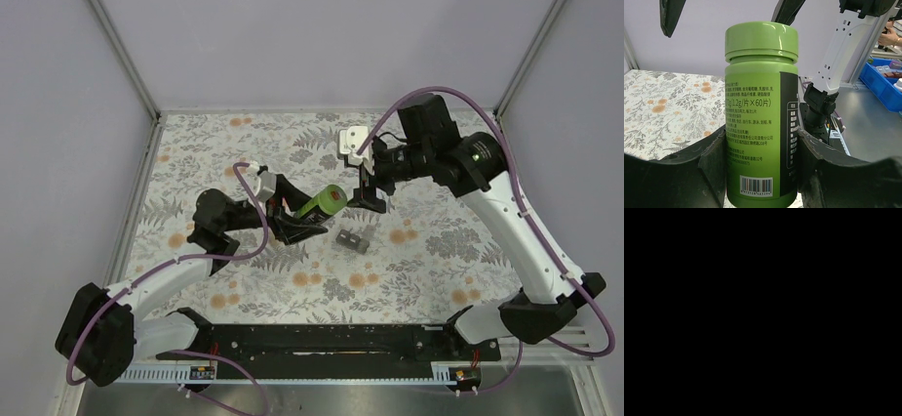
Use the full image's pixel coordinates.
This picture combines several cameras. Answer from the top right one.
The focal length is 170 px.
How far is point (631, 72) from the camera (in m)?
0.73
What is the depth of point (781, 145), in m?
0.10
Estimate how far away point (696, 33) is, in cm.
69.5
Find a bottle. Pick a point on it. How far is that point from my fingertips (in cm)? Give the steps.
Where the fingertips would meet: pixel (761, 127), depth ~ 14.9 cm
Bottle: pixel (762, 108), depth ~ 9.5 cm
Forward = object depth - fingertip depth = 9.5 - 14.9 = -5.4 cm
Right of the fingertips ~ 0.1 cm
Down from the fingertips ~ -1.7 cm
Total distance = sqrt(forward**2 + right**2 + down**2) = sqrt((-5.4)**2 + 0.1**2 + (-1.7)**2) = 5.7 cm
